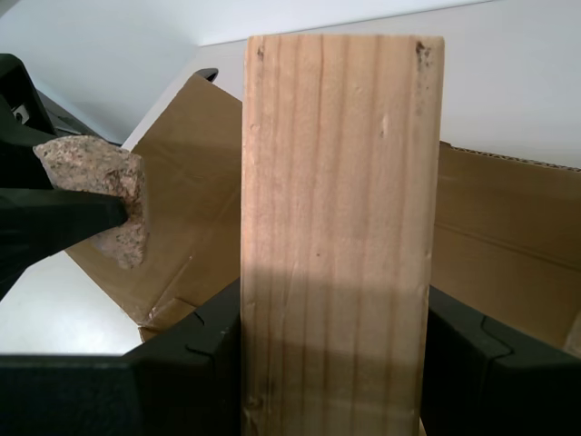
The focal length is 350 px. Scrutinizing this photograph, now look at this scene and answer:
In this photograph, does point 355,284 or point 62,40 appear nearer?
point 355,284

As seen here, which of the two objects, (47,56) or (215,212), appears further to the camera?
(47,56)

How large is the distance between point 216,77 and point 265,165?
2.133 feet

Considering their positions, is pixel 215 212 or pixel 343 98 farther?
pixel 215 212

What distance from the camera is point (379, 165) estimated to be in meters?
0.07

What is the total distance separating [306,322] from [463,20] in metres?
0.46

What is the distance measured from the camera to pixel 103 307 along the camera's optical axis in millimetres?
479

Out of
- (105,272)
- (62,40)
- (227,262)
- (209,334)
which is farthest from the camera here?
(62,40)

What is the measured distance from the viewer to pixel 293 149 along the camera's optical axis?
6.9cm

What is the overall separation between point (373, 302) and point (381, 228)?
0.01m

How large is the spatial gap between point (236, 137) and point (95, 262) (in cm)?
13.1

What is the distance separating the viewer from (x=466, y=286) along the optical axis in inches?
9.89

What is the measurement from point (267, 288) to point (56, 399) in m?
0.04

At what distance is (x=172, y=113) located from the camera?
9.65 inches

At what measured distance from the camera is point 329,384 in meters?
0.07

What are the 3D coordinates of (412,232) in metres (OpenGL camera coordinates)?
(0.022, -0.003, -0.068)

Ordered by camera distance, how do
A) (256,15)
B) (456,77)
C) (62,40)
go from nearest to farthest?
(456,77) < (256,15) < (62,40)

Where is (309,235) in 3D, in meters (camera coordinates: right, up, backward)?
(0.003, -0.003, -0.070)

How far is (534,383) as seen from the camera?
1.90 inches

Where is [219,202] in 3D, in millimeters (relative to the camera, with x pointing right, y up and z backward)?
(-59, 13, -269)

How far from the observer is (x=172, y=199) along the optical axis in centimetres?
25.2

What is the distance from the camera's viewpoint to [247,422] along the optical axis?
7.6cm
